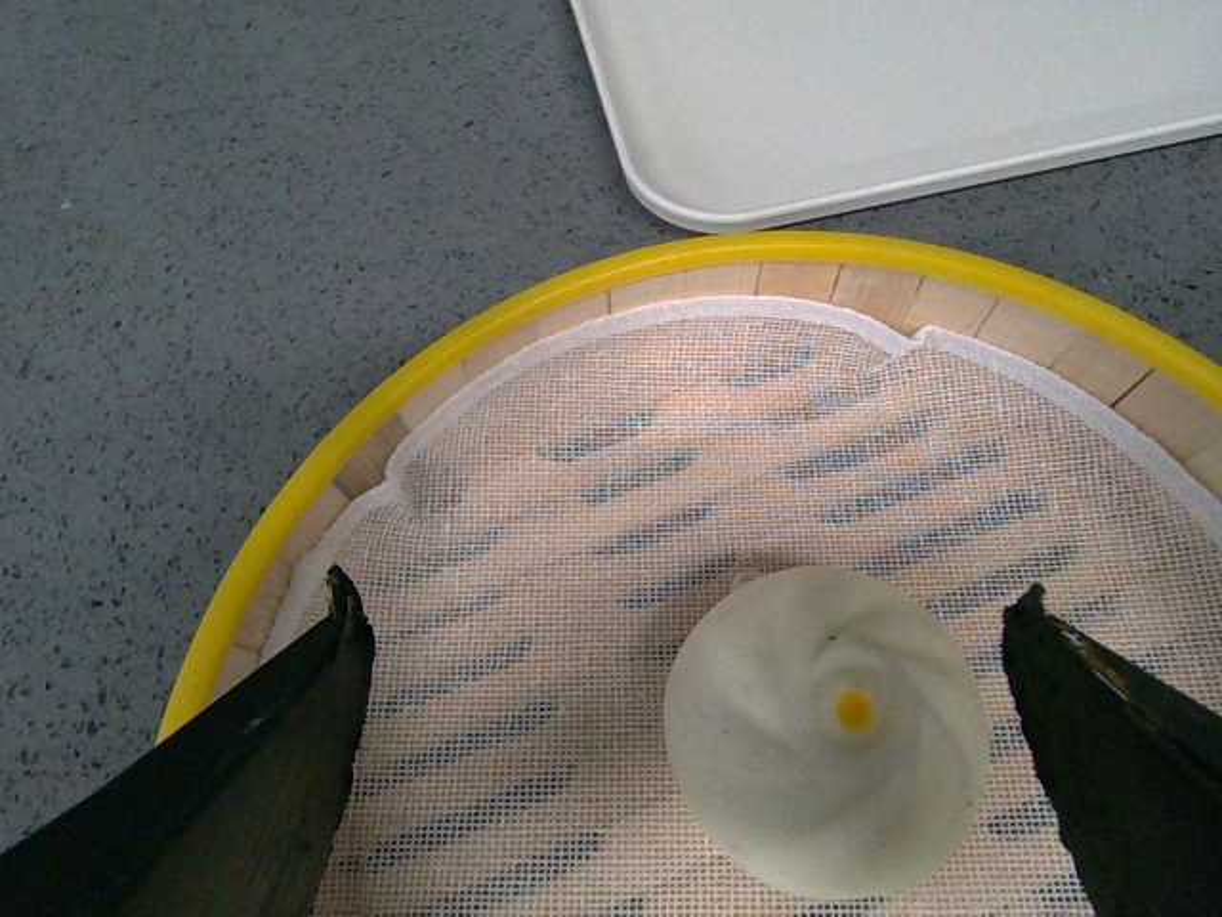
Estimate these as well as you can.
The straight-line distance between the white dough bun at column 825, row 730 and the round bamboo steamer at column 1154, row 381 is 10.3 cm.
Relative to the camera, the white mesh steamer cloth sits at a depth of 17.2 cm.
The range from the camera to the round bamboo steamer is 15.3 cm.
